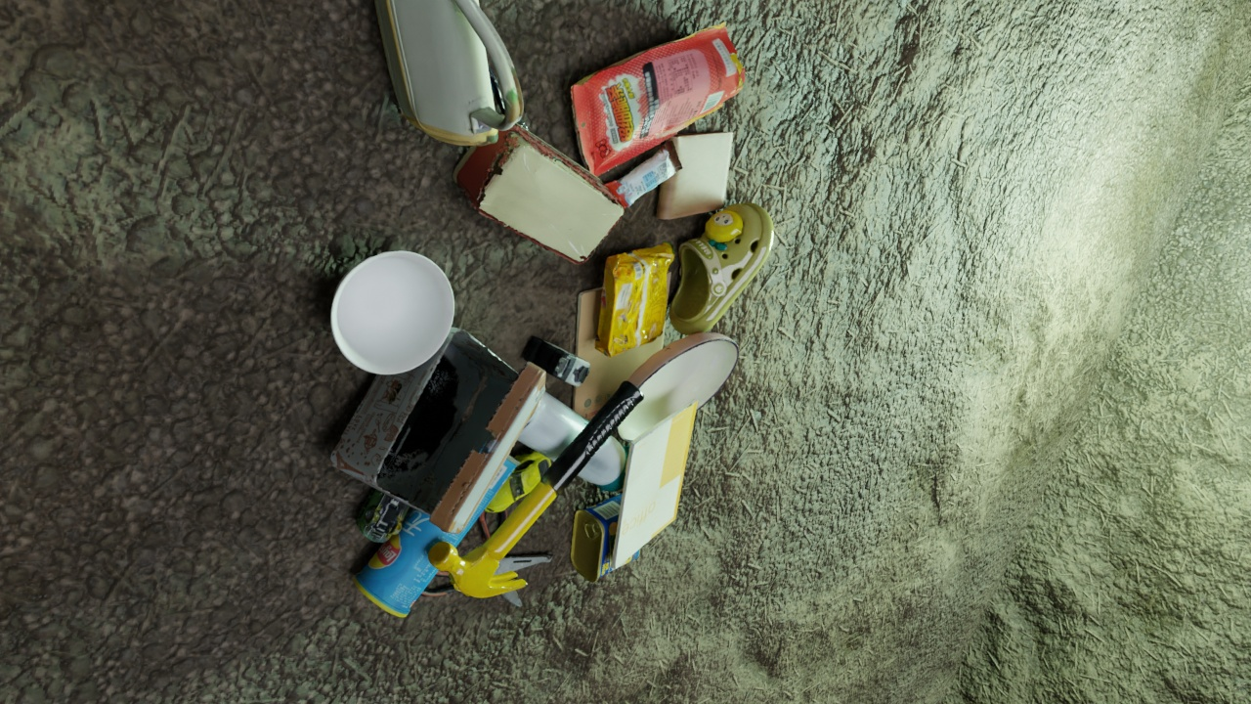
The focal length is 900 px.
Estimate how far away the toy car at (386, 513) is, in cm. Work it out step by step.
Endpoints: (394, 496), (369, 541)
Physical span: about 5.5 cm
Apparent span = sqrt((394 - 369)^2 + (541 - 496)^2) = 51 px
Distance from the camera = focal length * physical span / apparent span = 900 * 5.5 / 51 = 97.1 cm
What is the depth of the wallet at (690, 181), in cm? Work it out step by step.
Endpoints: (694, 134), (694, 215)
Physical span: about 9.9 cm
Apparent span = 215 - 134 = 81 px
Distance from the camera = focal length * physical span / apparent span = 900 * 9.9 / 81 = 110.0 cm
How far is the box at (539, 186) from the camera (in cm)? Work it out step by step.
Endpoints: (468, 148), (605, 237)
Physical span: about 16.5 cm
Apparent span = sqrt((605 - 468)^2 + (237 - 148)^2) = 163 px
Distance from the camera = focal length * physical span / apparent span = 900 * 16.5 / 163 = 91.1 cm
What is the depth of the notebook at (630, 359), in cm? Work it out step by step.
Endpoints: (589, 289), (589, 419)
Physical span: about 16.5 cm
Apparent span = 419 - 289 = 130 px
Distance from the camera = focal length * physical span / apparent span = 900 * 16.5 / 130 = 114.2 cm
